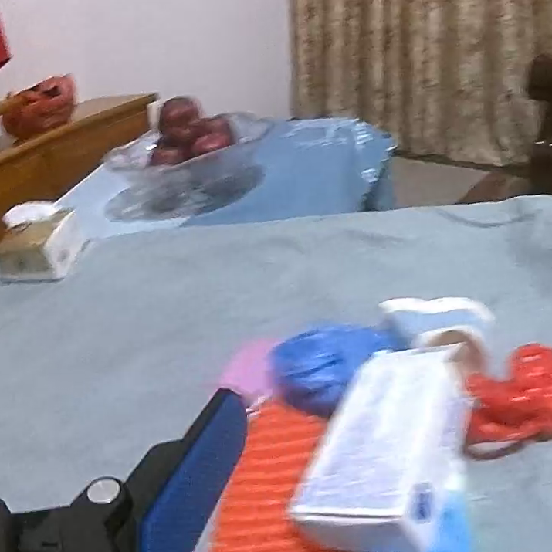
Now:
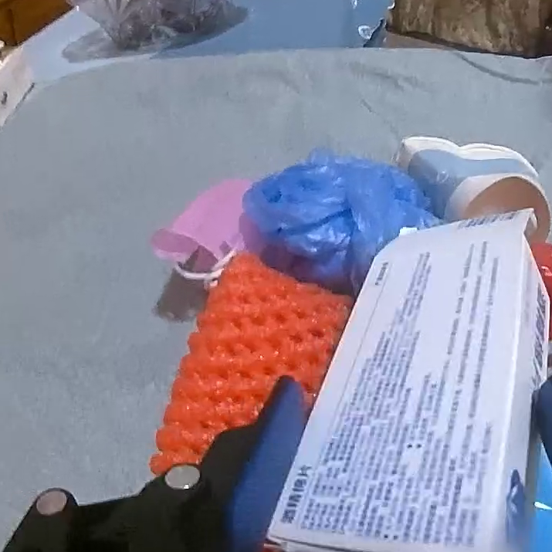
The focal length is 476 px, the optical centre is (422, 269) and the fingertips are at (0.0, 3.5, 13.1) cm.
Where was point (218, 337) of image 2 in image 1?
[254, 450]
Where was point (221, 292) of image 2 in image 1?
[257, 423]
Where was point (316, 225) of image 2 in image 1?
[315, 370]
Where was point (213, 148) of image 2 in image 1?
[243, 309]
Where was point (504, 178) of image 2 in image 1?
[447, 331]
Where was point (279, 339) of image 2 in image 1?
[293, 449]
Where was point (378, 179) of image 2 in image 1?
[358, 338]
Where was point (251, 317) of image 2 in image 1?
[276, 437]
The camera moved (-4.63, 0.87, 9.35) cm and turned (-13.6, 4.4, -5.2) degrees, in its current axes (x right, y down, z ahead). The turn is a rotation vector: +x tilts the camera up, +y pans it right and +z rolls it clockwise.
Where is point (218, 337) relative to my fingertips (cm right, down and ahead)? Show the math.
Same point in image 1: (254, 450)
Lens distortion: too large to triangulate
Estimated depth ≈ 14.3 cm
Right of the camera ≈ -6.6 cm
Down from the camera ≈ 2.2 cm
From the fingertips = (right, down, depth) - fingertips = (-6.6, 2.2, 14.3) - (0.0, 3.5, 13.1) = (-6.6, -1.3, 1.2) cm
Between the fingers? no
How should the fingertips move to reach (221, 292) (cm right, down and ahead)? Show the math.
Same point in image 1: (257, 423)
Lens distortion: too large to triangulate
Estimated depth ≈ 15.5 cm
Right of the camera ≈ -7.0 cm
Down from the camera ≈ 0.8 cm
From the fingertips = (right, down, depth) - fingertips = (-7.0, 0.8, 15.5) - (0.0, 3.5, 13.1) = (-7.0, -2.7, 2.4) cm
Between the fingers? no
